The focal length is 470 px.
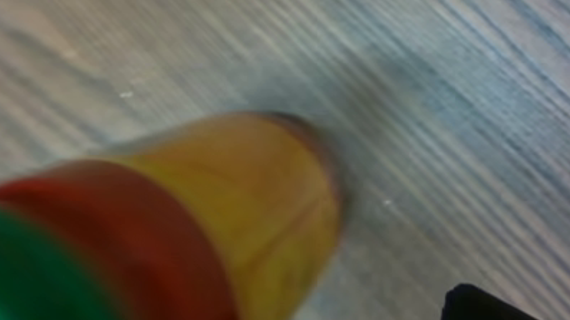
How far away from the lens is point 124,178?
0.094m

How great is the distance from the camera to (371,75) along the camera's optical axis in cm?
17.2

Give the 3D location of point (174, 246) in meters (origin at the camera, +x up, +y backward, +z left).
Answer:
(-0.016, -0.088, 0.021)

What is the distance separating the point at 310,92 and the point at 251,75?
24mm

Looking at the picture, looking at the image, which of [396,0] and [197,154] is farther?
[396,0]

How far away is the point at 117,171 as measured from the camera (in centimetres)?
9.6

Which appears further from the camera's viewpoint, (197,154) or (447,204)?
(447,204)

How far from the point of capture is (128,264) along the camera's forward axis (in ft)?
0.256

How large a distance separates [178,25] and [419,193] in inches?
4.39

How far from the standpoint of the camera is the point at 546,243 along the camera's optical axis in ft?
0.558

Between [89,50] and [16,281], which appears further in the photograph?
[89,50]

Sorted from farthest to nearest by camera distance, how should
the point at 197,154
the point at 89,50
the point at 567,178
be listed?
the point at 89,50 > the point at 567,178 > the point at 197,154

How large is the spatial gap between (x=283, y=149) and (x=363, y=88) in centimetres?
4.2

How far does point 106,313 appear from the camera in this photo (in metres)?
0.070

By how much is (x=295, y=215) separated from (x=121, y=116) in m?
0.095

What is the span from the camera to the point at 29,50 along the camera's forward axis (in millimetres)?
193

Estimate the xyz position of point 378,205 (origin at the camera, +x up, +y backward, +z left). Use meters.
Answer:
(-0.017, -0.177, -0.033)

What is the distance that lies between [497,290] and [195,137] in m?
0.118

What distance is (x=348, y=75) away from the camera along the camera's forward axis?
0.174 metres

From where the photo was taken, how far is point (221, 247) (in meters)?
0.100

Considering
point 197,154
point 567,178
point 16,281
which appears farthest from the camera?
point 567,178

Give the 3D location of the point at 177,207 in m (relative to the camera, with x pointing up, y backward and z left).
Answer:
(-0.010, -0.096, 0.023)

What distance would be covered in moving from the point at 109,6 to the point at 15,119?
69mm
